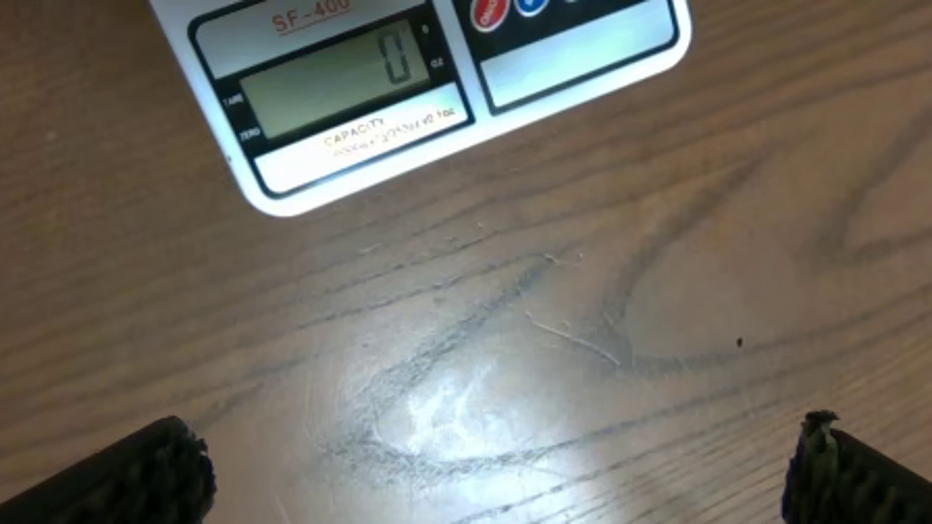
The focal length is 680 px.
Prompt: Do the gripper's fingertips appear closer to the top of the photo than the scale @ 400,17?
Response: no

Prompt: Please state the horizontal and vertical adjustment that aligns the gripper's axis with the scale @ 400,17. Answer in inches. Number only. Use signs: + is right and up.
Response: (-1.2, 1.6)

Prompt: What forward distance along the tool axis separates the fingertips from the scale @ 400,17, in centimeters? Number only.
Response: 13.3

